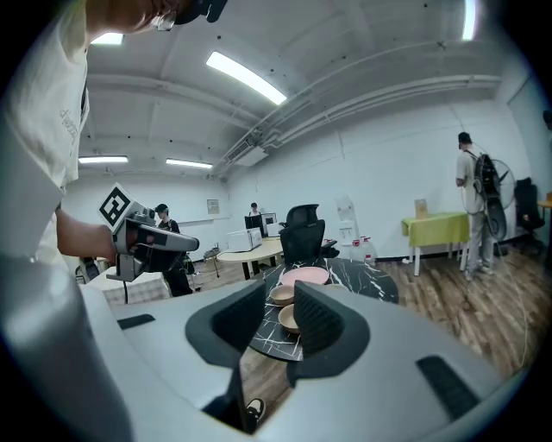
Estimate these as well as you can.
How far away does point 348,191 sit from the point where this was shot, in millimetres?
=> 2244
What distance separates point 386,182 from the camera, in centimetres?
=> 178.0
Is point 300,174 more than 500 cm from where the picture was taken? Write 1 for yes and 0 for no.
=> 0
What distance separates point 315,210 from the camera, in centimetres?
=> 104.4
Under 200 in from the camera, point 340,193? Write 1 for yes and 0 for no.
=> 1
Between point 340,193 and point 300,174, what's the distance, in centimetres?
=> 102.7
